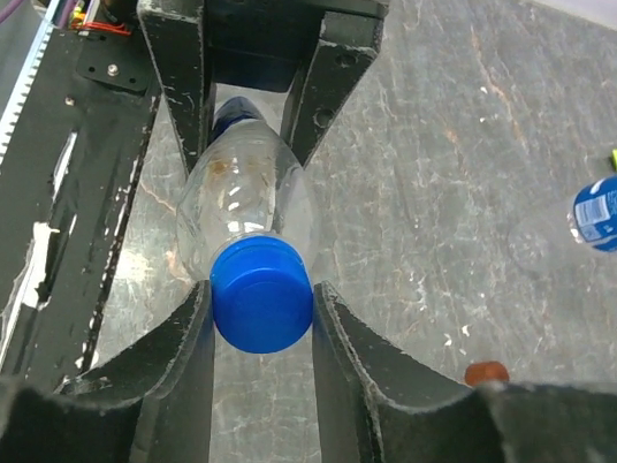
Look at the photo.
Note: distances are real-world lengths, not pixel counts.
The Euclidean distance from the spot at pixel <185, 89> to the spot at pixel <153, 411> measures 15.7 centimetres.
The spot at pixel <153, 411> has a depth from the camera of 5.7 centimetres.
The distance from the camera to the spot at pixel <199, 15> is 16.3 centimetres.
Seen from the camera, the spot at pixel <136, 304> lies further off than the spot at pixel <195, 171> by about 21.7 centimetres.
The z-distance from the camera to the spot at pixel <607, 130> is 69.5 centimetres.
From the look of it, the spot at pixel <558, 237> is 50.8 centimetres from the camera.
